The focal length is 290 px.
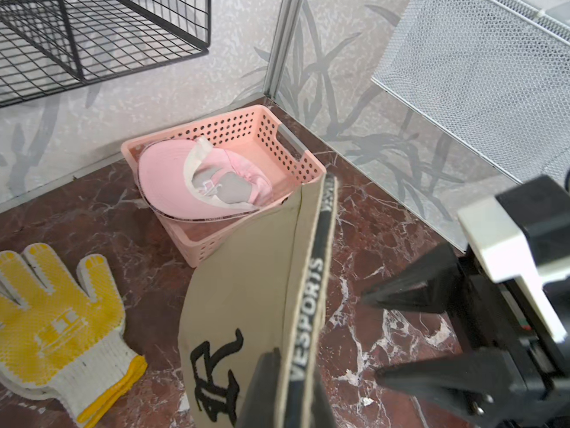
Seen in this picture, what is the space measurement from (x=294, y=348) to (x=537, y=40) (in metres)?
0.62

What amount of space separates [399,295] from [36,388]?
15.41 inches

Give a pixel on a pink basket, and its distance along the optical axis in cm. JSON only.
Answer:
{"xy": [263, 124], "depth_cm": 62.6}

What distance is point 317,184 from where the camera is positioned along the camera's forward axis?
96mm

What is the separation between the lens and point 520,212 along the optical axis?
5.61 inches

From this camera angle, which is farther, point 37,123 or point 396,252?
point 396,252

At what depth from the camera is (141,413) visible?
1.137 ft

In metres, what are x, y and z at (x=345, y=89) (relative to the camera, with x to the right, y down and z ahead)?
(0.151, -0.290, 0.715)

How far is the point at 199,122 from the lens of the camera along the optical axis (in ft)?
1.74

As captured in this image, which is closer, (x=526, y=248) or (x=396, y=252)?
(x=526, y=248)

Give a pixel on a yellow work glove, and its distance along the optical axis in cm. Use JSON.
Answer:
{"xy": [39, 322], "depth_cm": 35.2}

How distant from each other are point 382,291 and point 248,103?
2.124ft

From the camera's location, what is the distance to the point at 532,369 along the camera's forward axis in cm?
16.5

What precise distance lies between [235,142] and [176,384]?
1.403ft

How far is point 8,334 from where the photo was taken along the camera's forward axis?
33.4 cm

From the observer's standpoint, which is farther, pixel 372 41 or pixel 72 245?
pixel 372 41

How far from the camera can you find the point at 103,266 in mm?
414

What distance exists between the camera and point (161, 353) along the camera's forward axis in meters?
0.39

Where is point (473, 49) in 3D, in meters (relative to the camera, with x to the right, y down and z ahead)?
(0.341, -0.280, 0.515)
